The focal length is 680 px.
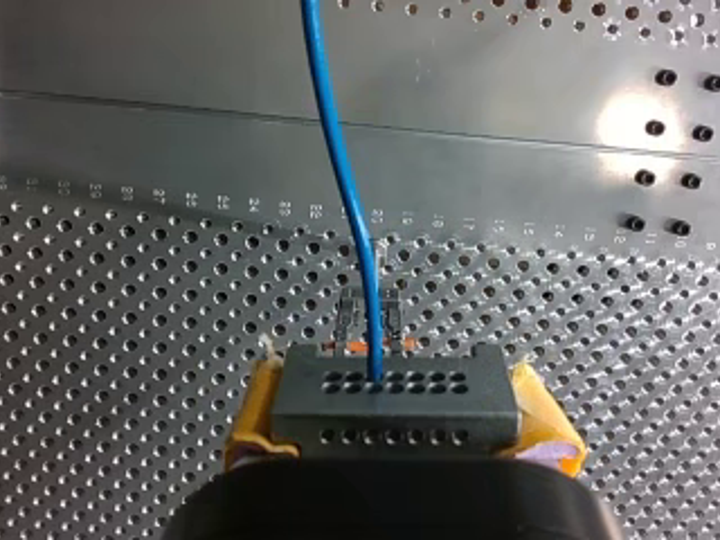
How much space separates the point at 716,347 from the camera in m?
0.459

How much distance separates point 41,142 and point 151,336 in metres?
0.140

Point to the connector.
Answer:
(397, 397)

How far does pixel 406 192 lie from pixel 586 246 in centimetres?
12.4

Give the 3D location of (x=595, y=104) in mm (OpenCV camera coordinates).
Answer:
(145, -102, 417)

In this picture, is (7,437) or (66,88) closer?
(66,88)

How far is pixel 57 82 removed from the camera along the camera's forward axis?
42.2 centimetres

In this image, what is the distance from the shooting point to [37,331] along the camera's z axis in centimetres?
46.7

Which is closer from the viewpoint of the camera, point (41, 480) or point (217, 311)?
point (217, 311)

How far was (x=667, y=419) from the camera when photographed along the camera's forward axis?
476mm

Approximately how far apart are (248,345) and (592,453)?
0.260 metres

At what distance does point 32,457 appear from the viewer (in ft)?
1.626

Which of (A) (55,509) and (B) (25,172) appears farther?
(A) (55,509)

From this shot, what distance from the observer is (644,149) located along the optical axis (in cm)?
42.4

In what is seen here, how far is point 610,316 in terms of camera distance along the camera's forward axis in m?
0.455

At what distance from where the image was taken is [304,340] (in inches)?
18.32

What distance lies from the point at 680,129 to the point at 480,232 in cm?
13.8

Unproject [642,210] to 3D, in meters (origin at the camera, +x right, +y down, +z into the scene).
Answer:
(0.183, -0.039, 0.434)
